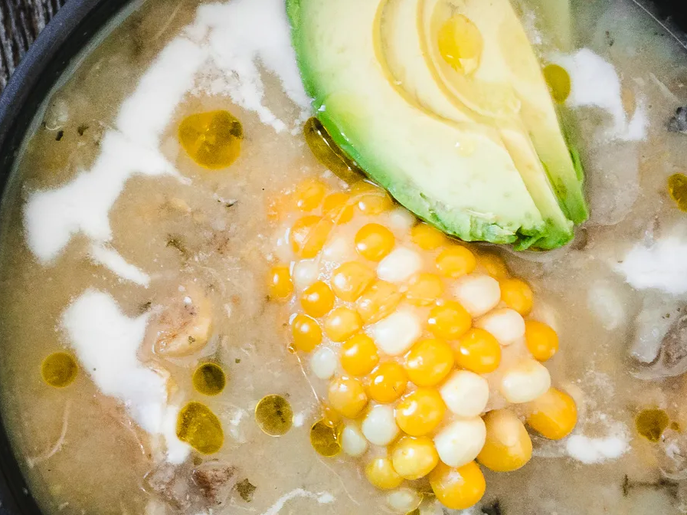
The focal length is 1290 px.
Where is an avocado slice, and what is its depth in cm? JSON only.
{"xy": [376, 100], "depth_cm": 22.5}
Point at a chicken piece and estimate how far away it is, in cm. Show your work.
Location: (184, 325)
Opposite edges: (165, 355), (204, 294)
Apparent span = √((204 - 165)² + (355 - 294)²) = 72 px
Actual span ≈ 1.3 cm
Depth = focal length · actual span / apparent span = 1290 · 1.3 / 72 = 23.3 cm
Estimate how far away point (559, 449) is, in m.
0.242
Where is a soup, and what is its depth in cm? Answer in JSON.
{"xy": [390, 309], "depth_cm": 23.2}
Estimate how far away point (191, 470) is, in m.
0.235
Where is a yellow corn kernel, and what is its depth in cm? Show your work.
Location: (505, 442)
Opposite edges: (502, 409), (506, 471)
Apparent span = √((506 - 502)² + (471 - 409)²) = 62 px
Actual span ≈ 1.1 cm
Depth = focal length · actual span / apparent span = 1290 · 1.1 / 62 = 22.9 cm
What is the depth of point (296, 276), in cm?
23.7
